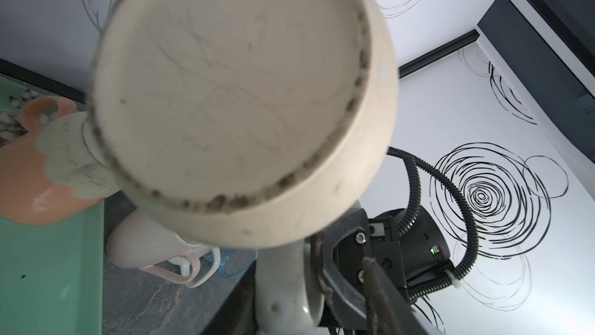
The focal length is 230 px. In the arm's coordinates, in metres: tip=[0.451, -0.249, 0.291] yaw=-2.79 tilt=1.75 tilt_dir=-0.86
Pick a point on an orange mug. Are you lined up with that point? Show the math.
Orange mug: at (54, 177)
Going straight down, the gripper lands at: (315, 266)
Gap right in the image: about -0.120 m
Gap up in the image: about 0.111 m
Image right, in the arm's axes = (cos(yaw), sin(yaw)) = (cos(-2.79), sin(-2.79)) = (-0.939, -0.344)
Image up, in the arm's axes = (-sin(yaw), cos(yaw)) = (0.344, -0.939)
Move = gap right * image right + gap up * image up = -0.120 * (-0.939, -0.344) + 0.111 * (0.344, -0.939) = (0.151, -0.063) m
Target = tip + move = (0.451, -0.249) + (0.151, -0.063) = (0.602, -0.312) m
Distance to move = sqrt(0.151^2 + (-0.063)^2) = 0.164 m
Lined up (within 0.02 m)? 0.164 >= 0.02, so no
